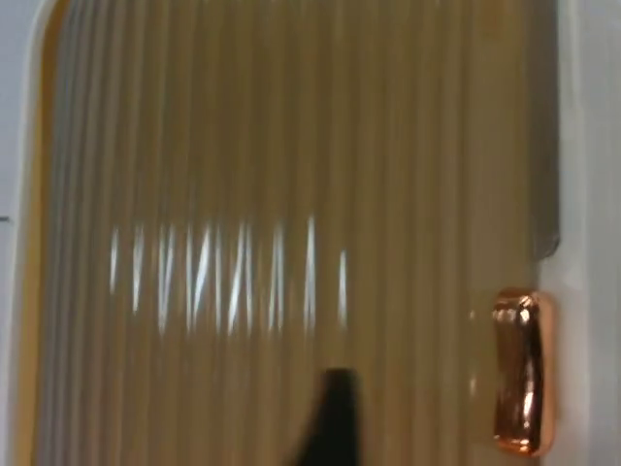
- What's the distance from my viewpoint to pixel (16, 203) in m? Roughly is fine. Tell me briefly.
- Around 0.42 metres.
